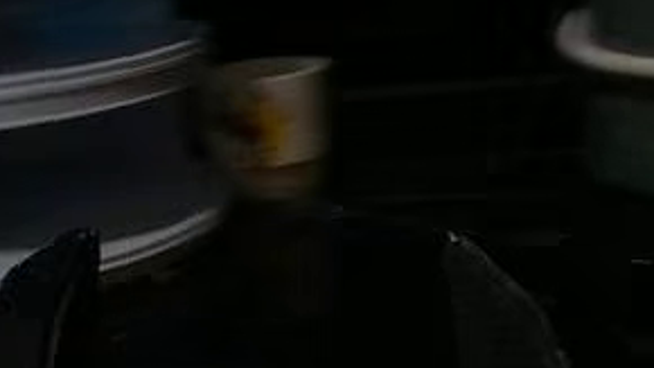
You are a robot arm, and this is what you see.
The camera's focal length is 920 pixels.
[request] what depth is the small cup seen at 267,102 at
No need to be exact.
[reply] Depth: 57 centimeters.
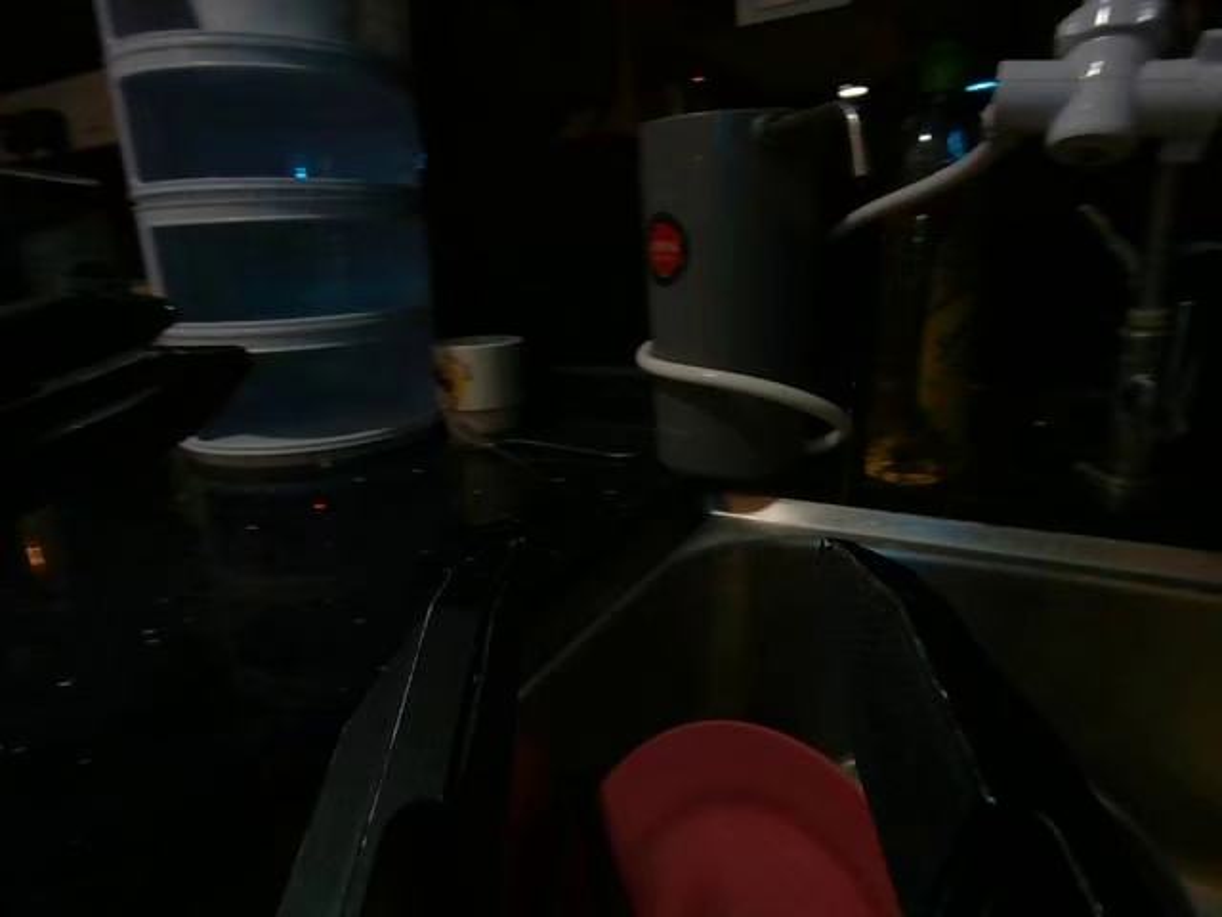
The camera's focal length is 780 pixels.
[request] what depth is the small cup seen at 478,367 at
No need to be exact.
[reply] Depth: 68 centimeters.
